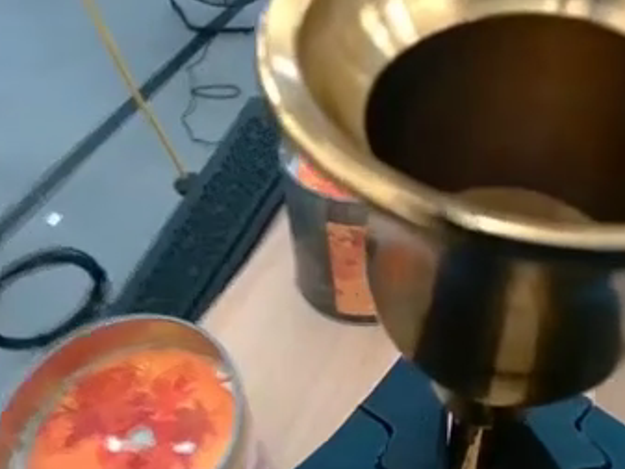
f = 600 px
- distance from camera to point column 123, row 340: 22 centimetres
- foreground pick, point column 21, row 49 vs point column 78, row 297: point column 78, row 297
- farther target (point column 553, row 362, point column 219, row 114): point column 219, row 114
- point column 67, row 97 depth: 236 centimetres
